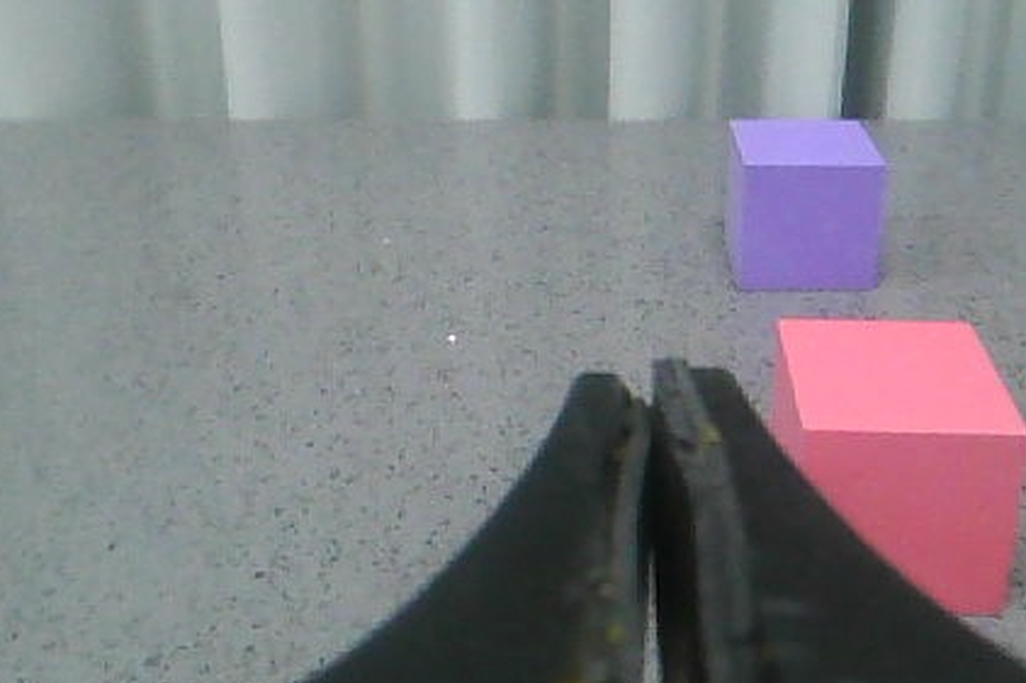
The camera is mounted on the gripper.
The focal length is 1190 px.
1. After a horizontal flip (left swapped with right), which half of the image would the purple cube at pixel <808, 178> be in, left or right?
left
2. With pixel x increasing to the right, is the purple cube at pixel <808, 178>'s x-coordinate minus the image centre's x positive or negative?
positive
